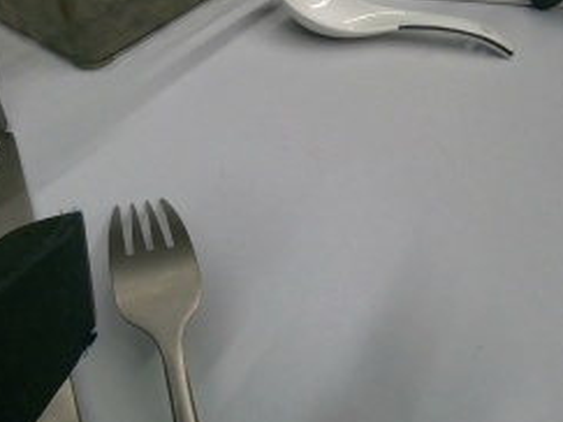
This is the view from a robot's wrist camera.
For this image, determine the depth of the steel fork near column 158, row 286.
Answer:
142 mm
Which one is closer to the lens, the spot at pixel column 357, row 112 or the knife near column 5, row 195, in this image?
Answer:
the knife near column 5, row 195
Let me know whether the spot at pixel column 517, row 365 is farther from the camera than 200 mm.
Answer:
nope
